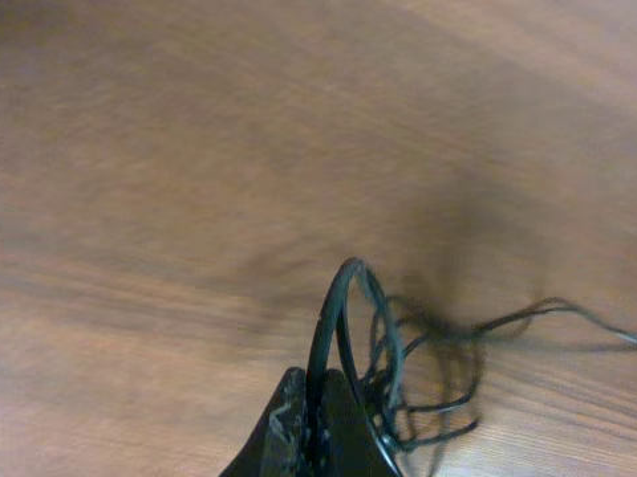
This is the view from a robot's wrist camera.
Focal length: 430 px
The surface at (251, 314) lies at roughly 27.3 cm from the camera.
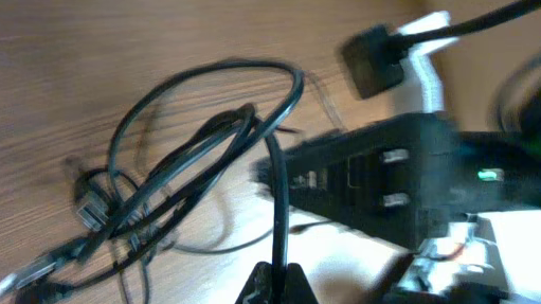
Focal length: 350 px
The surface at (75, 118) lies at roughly 27.0 cm from the camera.
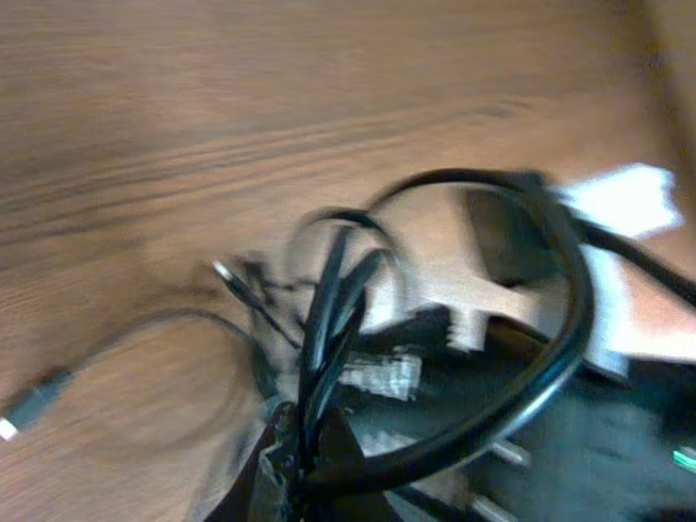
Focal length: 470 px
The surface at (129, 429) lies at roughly 25.4 cm from the camera.
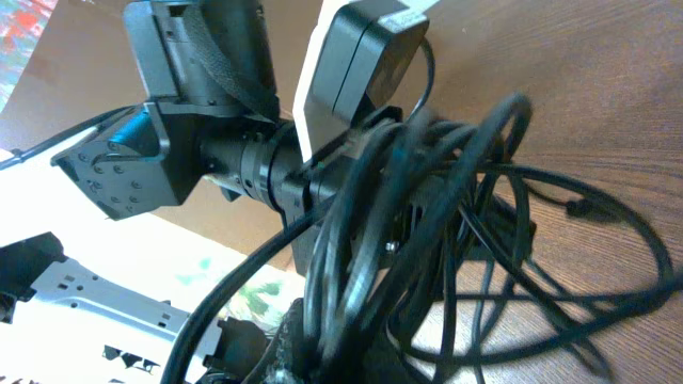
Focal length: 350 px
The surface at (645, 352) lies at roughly 18.5 cm from the camera.
